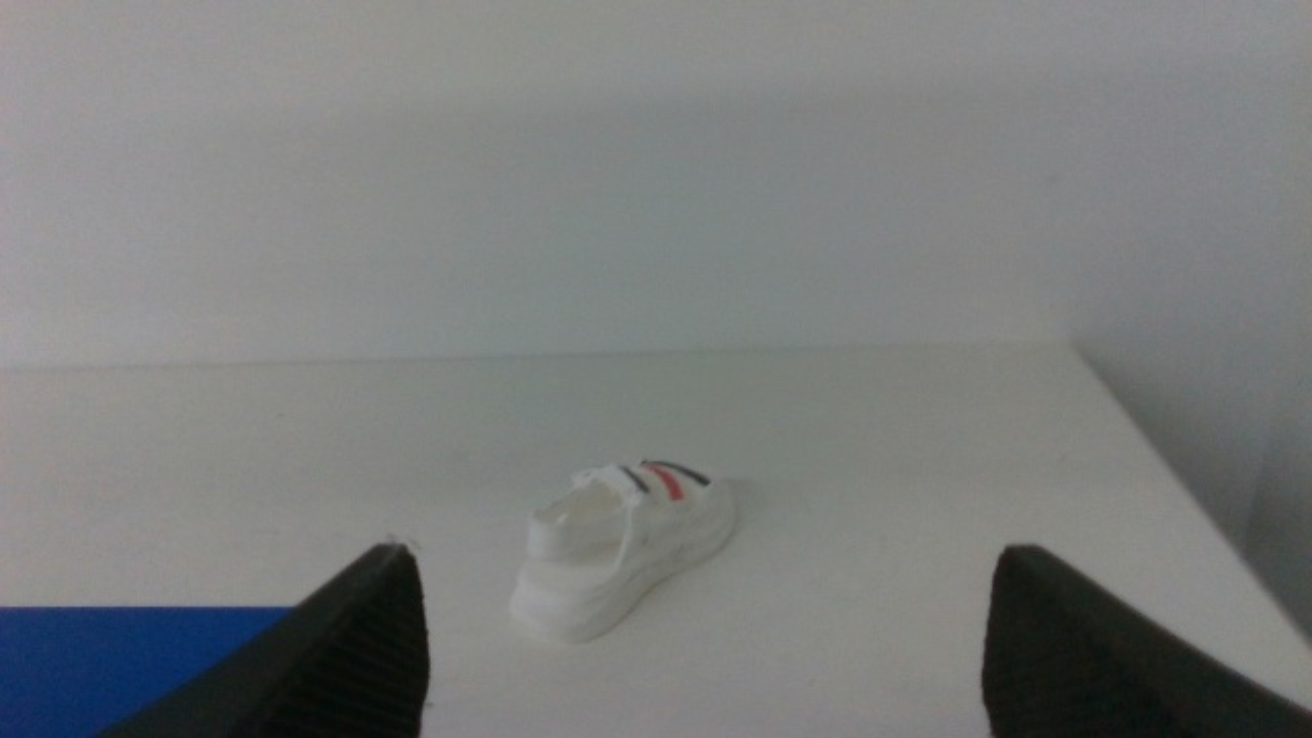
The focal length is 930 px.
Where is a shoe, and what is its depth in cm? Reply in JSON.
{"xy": [620, 542], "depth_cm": 42.4}
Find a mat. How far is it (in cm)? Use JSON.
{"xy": [124, 667], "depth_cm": 38.4}
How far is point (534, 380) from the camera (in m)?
0.621
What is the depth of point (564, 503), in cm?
42.6
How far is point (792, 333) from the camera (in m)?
0.663
